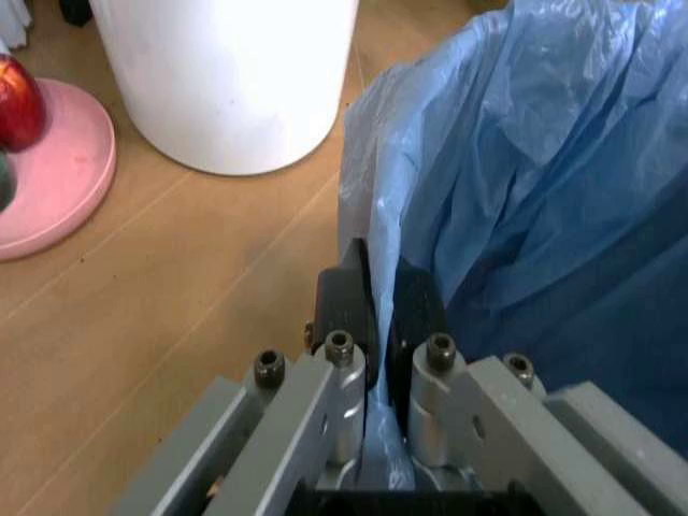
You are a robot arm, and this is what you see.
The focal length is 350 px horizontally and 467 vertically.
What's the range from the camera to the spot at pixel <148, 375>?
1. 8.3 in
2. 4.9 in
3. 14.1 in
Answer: 3
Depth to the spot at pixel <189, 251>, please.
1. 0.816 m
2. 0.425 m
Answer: 2
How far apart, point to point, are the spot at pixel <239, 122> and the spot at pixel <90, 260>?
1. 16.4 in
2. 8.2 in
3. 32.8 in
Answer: 2
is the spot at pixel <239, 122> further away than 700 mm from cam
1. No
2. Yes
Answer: 1
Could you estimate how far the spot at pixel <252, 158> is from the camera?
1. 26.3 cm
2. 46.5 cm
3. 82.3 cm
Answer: 2
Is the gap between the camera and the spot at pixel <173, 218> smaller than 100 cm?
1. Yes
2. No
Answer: 1
